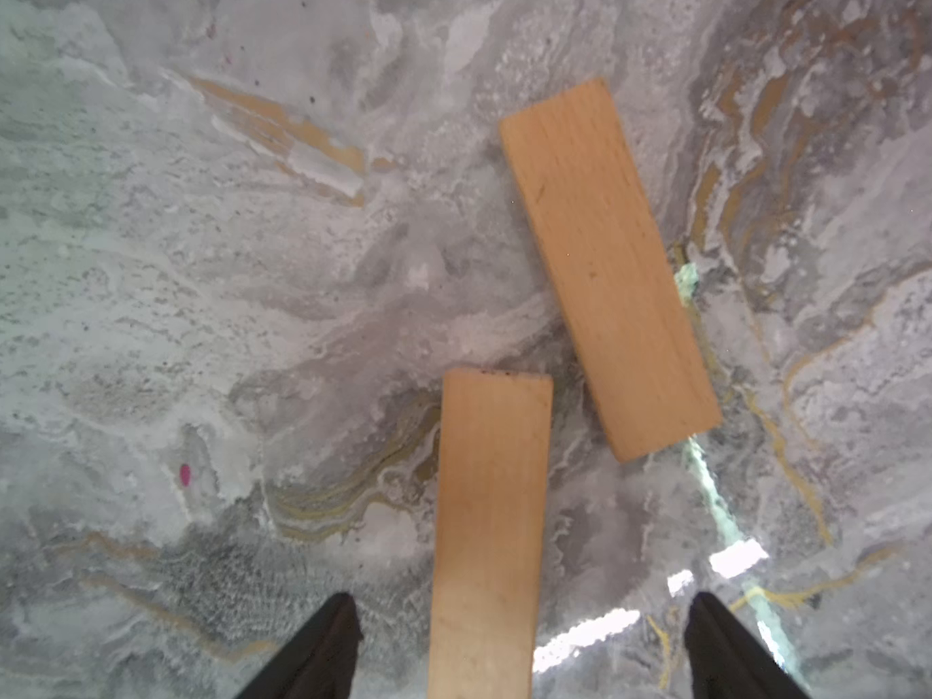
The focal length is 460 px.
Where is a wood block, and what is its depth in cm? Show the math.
Pixel: (563, 139)
Opposite edges: (554, 290), (663, 251)
Size in the image = √((663 - 554)² + (290 - 251)²) = 116 px
Physical size ≈ 2.4 cm
Distance from the camera = focal length × physical size / size in the image = 460 × 2.4 / 116 = 9.5 cm
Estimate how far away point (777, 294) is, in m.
0.112
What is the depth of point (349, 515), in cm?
11.9
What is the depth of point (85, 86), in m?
0.115
